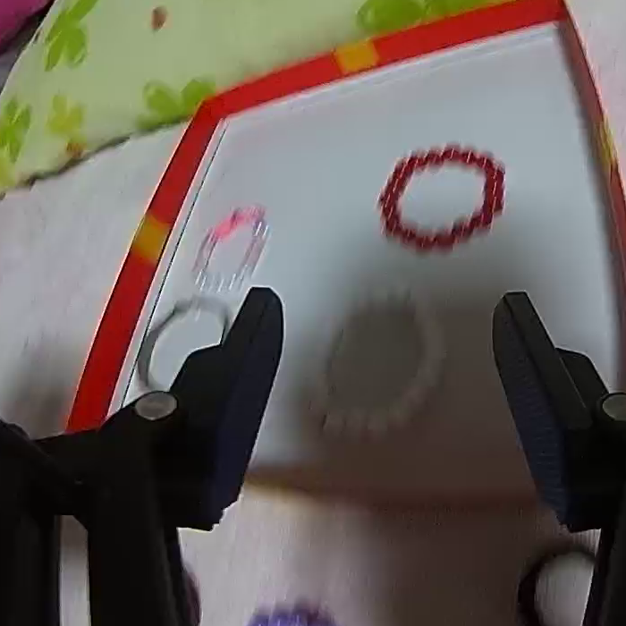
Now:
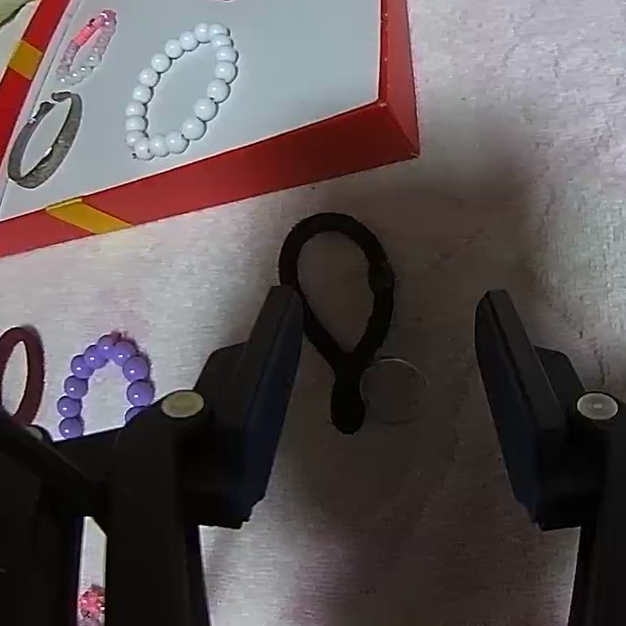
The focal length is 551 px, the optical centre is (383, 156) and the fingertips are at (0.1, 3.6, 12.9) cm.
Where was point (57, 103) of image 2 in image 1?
[193, 310]
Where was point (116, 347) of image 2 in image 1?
out of view
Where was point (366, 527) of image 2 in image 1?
out of view
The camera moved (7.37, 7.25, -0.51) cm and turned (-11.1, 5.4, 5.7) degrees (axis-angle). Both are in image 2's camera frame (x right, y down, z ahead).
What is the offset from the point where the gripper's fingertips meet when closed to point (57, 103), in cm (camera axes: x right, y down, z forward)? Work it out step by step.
In image 1: (193, 310)
Lens distortion: too large to triangulate
Depth ≈ 28.9 cm
Right of the camera ≈ -19.6 cm
Down from the camera ≈ -3.2 cm
From the fingertips = (right, down, depth) - fingertips = (-19.6, -3.2, 28.9) - (0.1, 3.6, 12.9) = (-19.7, -6.8, 16.0) cm
If I closed now, would that point be between the fingertips? no
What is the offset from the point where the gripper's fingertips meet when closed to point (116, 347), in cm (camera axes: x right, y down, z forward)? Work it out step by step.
In image 1: out of view, so can't triangulate
Depth ≈ 17.9 cm
Right of the camera ≈ -9.9 cm
Down from the camera ≈ 7.1 cm
From the fingertips = (right, down, depth) - fingertips = (-9.9, 7.1, 17.9) - (0.1, 3.6, 12.9) = (-10.0, 3.5, 5.0) cm
If I closed now, would that point be between the fingertips? no
